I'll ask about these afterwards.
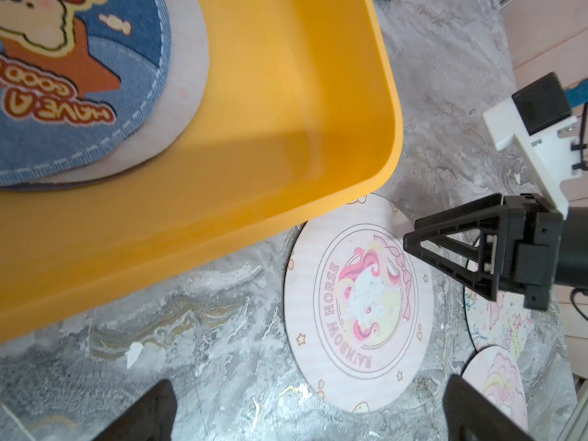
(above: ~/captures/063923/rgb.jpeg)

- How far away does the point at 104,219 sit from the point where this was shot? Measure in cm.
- About 15.2 centimetres.
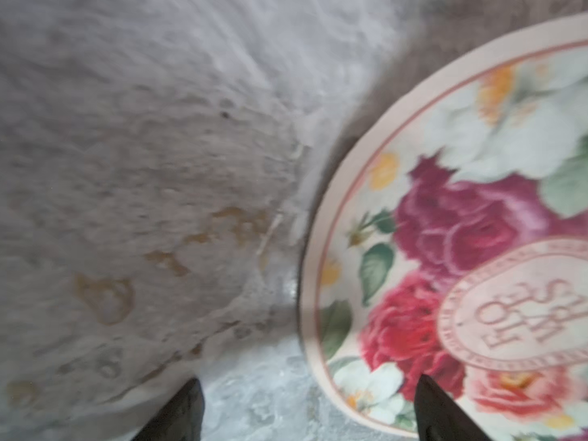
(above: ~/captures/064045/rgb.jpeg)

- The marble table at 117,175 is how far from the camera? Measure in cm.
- About 7.5 centimetres.
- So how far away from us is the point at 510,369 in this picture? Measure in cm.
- About 11.2 centimetres.
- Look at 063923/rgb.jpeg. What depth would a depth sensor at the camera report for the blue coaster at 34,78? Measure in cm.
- About 13.7 centimetres.
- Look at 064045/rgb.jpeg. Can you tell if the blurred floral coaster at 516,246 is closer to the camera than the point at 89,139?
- No.
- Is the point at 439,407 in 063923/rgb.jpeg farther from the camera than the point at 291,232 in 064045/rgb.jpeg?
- Yes.
